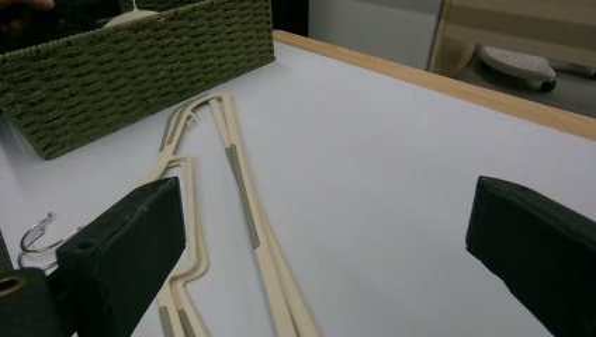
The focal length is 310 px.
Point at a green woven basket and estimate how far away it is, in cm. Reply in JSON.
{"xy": [86, 82], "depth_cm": 35.4}
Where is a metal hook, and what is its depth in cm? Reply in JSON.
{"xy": [35, 230], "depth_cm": 28.4}
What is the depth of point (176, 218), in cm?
8.7
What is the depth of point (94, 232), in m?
0.062
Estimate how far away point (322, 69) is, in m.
0.506
